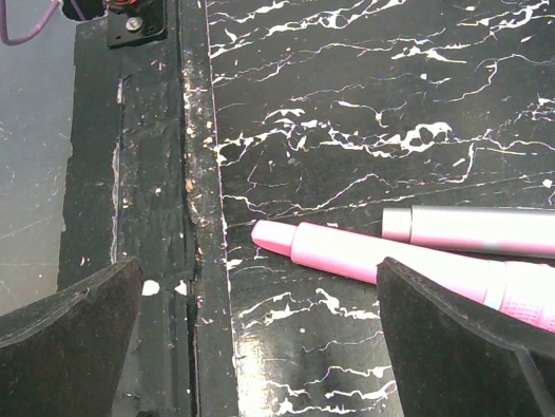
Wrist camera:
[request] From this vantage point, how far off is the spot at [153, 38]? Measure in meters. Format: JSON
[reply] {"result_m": 0.454}
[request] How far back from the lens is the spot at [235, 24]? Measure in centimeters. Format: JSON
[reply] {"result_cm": 44.2}
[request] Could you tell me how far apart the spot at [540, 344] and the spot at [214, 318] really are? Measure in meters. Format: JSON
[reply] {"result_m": 0.280}
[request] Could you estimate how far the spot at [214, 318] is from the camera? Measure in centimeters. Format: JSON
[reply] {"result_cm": 32.9}
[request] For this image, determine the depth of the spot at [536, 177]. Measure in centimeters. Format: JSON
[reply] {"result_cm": 32.6}
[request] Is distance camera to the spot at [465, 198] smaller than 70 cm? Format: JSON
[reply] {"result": true}
